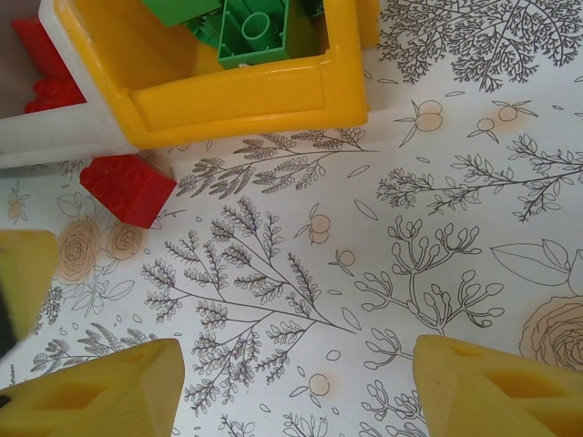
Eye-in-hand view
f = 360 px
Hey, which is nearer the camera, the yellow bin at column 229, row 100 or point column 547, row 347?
point column 547, row 347
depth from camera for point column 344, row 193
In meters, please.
0.164m
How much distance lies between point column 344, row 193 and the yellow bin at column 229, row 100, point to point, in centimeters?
6.5cm
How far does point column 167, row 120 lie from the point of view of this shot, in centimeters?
16.4cm
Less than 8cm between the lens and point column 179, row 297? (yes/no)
no
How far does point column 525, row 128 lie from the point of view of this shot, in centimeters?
14.1cm
